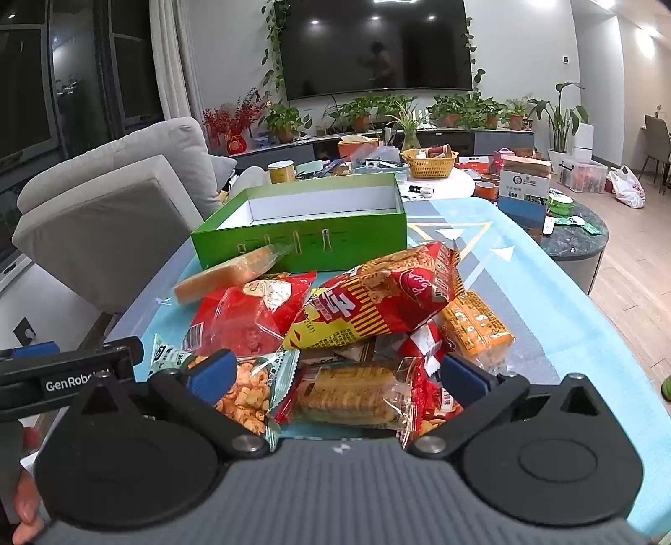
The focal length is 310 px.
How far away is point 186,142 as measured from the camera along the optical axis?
1.844 ft

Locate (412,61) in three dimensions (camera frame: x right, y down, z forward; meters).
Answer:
(0.606, -1.793, 2.070)

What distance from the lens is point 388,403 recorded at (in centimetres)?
18.2

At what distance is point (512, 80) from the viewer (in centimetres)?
213.1

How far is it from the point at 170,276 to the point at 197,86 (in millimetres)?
2348

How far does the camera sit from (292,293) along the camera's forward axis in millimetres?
289

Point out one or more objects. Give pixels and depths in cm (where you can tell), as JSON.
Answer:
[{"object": "green-white puffed snack pack", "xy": [248, 386], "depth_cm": 18.6}, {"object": "round side table", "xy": [579, 235], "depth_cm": 74.6}, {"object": "clear cookie pack", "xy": [348, 394]}, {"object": "open green box", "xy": [302, 243], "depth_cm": 35.7}, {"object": "red-and-yellow striped bag", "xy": [390, 294], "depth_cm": 19.2}, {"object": "yellow basket", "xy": [428, 164], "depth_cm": 96.8}]

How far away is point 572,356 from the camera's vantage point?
0.21 metres

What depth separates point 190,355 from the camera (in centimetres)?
20.7

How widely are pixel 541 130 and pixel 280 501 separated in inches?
130.86

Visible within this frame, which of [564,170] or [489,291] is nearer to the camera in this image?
[489,291]

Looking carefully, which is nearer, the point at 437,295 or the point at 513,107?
the point at 437,295

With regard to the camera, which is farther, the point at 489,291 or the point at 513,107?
the point at 513,107

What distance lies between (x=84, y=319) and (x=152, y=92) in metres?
1.75

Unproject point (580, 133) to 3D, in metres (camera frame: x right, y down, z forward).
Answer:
(2.361, -1.424, 2.113)

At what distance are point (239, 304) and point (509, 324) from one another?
249 mm

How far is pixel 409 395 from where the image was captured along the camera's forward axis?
7.26 inches

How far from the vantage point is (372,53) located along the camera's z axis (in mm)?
2028
